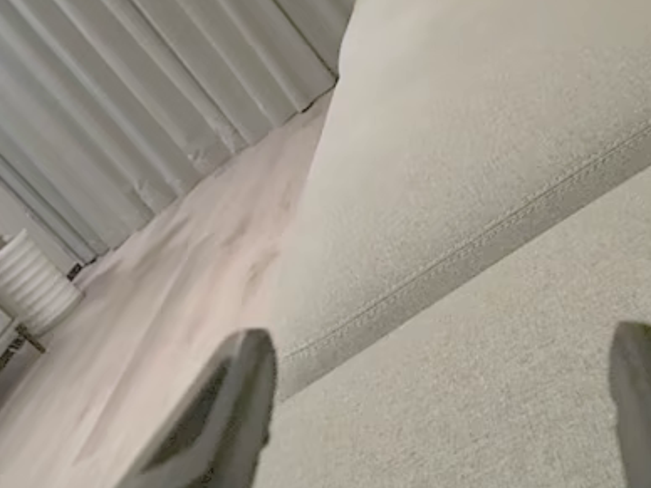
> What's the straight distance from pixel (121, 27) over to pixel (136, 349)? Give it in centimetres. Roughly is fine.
193
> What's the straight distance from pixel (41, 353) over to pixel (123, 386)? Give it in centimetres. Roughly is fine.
117
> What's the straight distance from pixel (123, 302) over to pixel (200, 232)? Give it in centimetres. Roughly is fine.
37
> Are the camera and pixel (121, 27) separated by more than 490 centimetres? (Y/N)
N.
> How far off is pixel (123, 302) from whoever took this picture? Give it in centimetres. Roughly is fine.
303
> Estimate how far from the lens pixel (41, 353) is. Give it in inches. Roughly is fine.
127
